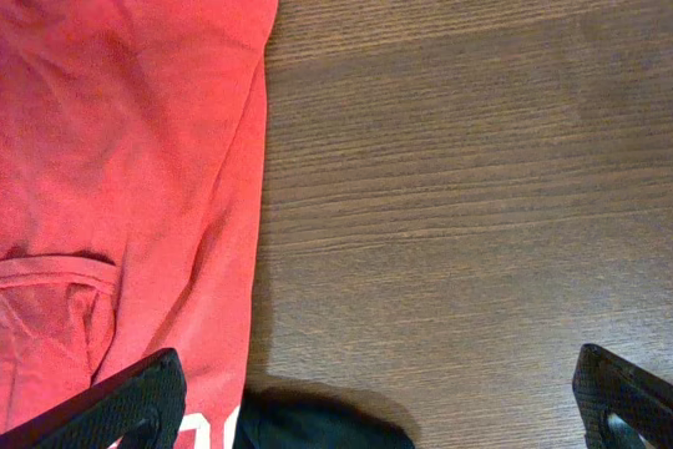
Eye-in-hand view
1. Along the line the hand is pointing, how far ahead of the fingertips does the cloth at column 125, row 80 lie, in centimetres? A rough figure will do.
~14cm
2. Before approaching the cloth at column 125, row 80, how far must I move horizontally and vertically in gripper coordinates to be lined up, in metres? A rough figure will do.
left: 0.13m, then up: 0.05m
